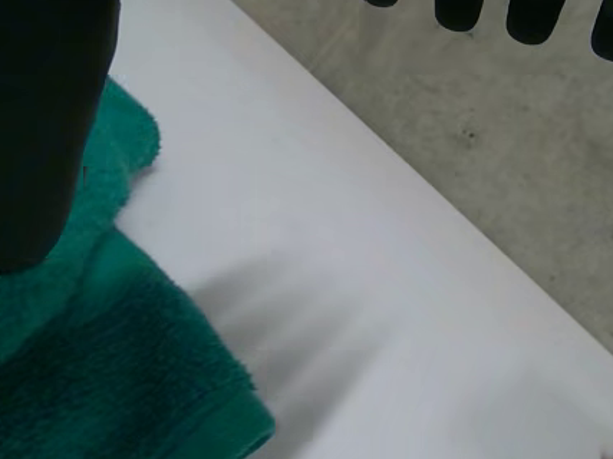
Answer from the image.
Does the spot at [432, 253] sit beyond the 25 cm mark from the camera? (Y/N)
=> Y
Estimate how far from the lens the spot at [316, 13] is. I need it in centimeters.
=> 71.2 cm
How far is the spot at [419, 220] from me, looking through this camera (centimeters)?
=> 56.7 cm
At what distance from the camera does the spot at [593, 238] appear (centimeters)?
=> 62.5 cm
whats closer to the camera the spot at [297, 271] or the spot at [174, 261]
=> the spot at [174, 261]
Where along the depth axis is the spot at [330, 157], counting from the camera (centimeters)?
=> 53.8 cm
